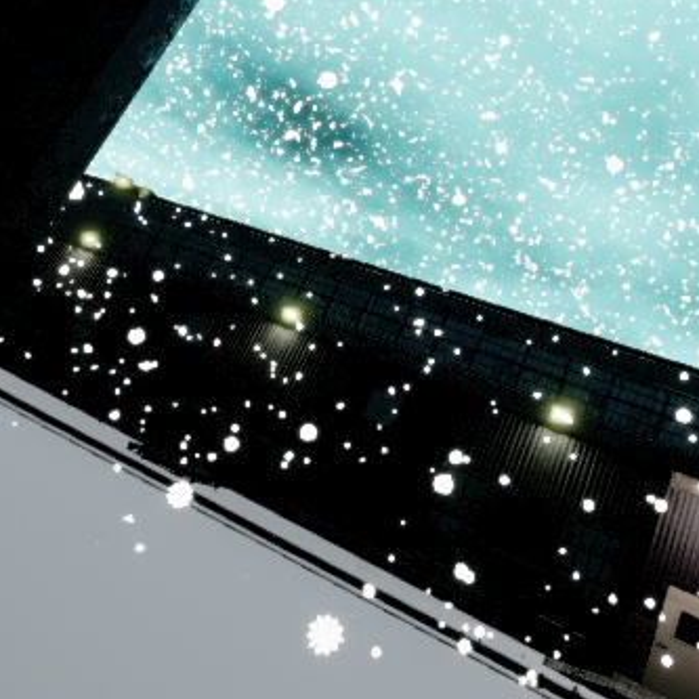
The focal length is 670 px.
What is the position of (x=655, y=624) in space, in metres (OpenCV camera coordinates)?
(7.97, 6.98, 17.81)

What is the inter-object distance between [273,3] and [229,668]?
20.1 feet

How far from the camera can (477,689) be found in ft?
36.5

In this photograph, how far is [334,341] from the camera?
69.7 ft

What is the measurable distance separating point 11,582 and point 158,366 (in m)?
17.0

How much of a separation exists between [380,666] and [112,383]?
16.5 m

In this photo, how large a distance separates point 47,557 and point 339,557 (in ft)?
32.8

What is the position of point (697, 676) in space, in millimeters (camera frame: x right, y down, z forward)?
(8761, 8051, 17317)

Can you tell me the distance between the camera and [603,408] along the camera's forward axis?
709 inches

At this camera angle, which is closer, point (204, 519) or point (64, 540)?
point (64, 540)

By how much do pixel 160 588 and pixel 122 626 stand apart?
180 centimetres

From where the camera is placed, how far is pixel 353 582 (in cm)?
1493

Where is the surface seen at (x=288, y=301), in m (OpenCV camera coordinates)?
(-1.94, -1.71, 22.48)

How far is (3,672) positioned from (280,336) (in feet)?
56.4

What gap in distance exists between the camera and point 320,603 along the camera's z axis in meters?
12.1

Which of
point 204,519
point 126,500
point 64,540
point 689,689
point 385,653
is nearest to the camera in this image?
point 64,540

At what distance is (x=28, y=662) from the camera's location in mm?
5287

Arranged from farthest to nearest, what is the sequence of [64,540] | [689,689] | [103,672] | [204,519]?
[689,689] → [204,519] → [64,540] → [103,672]

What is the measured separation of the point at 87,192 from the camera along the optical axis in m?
27.1

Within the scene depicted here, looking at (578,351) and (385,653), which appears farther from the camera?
(578,351)

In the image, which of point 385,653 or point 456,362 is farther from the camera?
point 456,362

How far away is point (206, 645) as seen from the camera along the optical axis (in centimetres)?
737

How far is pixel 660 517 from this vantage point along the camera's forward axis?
60.5ft
